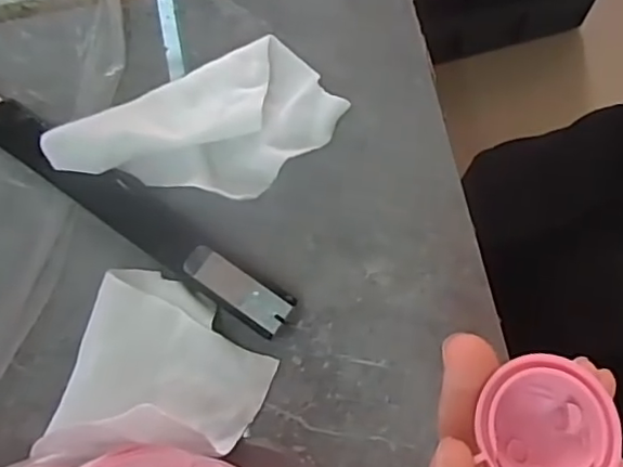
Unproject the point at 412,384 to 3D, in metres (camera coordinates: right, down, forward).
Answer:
(0.032, 0.046, 0.197)

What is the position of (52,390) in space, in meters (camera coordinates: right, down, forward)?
(-0.077, 0.047, 0.205)

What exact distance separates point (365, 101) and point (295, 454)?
11.6 cm

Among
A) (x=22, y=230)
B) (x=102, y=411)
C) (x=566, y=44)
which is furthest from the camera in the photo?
(x=566, y=44)

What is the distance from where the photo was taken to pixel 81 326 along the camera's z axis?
0.21 meters

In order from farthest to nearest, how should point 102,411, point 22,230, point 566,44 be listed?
point 566,44 → point 22,230 → point 102,411

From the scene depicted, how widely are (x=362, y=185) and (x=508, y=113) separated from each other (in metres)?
0.87

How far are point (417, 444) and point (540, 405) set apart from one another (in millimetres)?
63

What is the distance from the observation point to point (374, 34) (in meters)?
0.22

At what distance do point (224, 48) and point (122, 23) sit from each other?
0.04 metres

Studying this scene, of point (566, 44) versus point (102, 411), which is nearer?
point (102, 411)

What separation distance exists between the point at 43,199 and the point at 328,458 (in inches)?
4.86

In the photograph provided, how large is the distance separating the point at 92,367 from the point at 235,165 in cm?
7.4

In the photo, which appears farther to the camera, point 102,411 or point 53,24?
point 53,24

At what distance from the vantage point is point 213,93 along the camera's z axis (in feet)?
0.70

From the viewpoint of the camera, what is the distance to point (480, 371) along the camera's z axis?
0.440 ft

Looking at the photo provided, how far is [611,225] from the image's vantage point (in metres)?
0.37

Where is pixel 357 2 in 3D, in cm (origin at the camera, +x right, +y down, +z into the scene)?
(1.7, -8.1, 22.6)

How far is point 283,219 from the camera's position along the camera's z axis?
212 millimetres

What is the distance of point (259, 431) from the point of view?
19.7cm

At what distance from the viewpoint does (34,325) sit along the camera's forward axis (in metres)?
0.21

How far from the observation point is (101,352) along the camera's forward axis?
199 mm

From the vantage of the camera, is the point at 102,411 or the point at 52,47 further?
the point at 52,47
